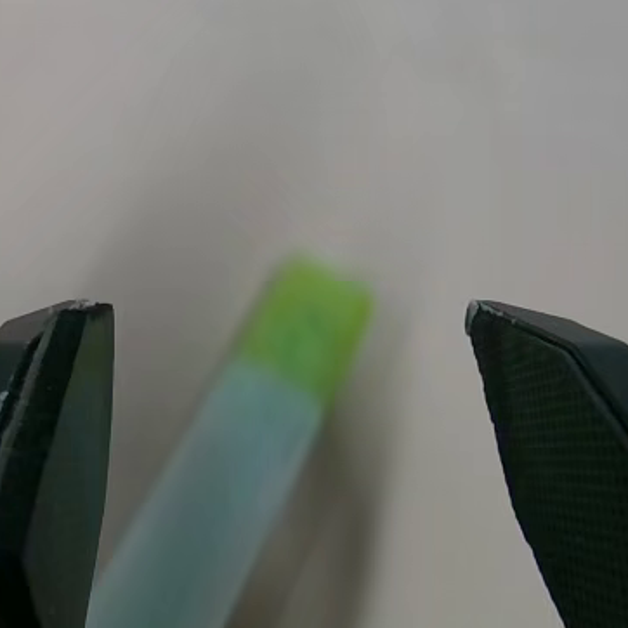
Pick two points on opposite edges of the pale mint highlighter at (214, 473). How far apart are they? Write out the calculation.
Real span ≈ 2.5 cm
Endpoints: (174, 454), (281, 506)
Span in the image = √((281 − 174)² + (506 − 454)²) = 119 px
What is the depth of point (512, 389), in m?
0.090
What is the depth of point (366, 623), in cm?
13.1
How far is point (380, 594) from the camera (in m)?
0.134
